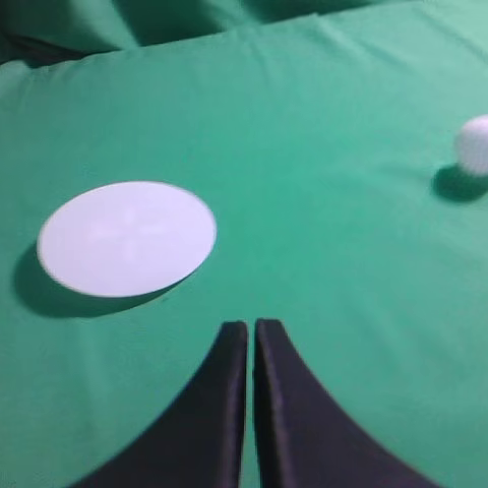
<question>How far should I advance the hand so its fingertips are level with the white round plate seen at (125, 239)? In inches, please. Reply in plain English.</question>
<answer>8.6 in more.</answer>
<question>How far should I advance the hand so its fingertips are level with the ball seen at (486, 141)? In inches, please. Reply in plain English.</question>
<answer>9.6 in more.</answer>
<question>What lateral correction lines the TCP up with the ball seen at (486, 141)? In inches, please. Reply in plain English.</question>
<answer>It comes to 6.4 in to the right.</answer>
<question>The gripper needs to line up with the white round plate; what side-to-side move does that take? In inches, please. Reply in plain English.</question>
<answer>Looks like 3.4 in to the left.</answer>
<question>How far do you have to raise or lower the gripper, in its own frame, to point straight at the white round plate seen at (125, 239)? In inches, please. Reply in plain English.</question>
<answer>You'd move 2.3 in down.</answer>
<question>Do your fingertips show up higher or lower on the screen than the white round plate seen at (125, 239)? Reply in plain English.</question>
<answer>In the picture, the fingertips appear lower than the white round plate seen at (125, 239).</answer>
